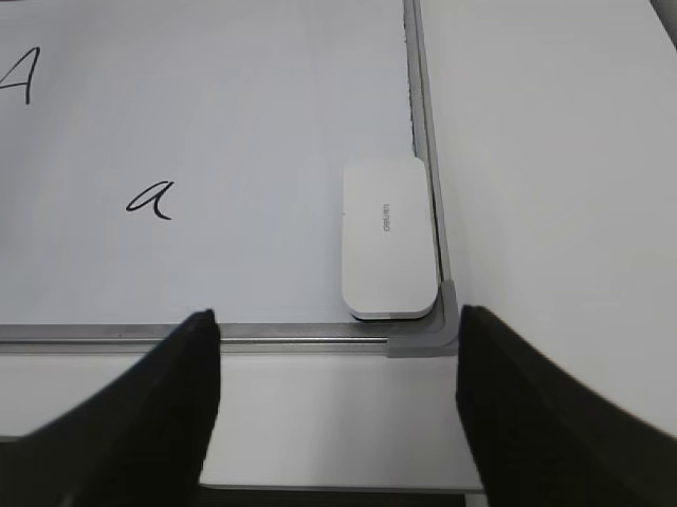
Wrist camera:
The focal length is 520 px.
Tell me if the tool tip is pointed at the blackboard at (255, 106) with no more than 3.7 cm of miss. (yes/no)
No

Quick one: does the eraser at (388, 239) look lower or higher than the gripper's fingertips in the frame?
In the frame, the eraser at (388, 239) appears higher than the gripper's fingertips.

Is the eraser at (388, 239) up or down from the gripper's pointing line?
Shift down.

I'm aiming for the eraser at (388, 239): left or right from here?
Going by the photo, right.

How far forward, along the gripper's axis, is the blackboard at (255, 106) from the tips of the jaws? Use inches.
The blackboard at (255, 106) is 15.3 in ahead.

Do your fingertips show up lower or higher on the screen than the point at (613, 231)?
The fingertips are lower in the picture.

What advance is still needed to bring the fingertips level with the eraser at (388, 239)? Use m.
About 0.211 m along the axis.

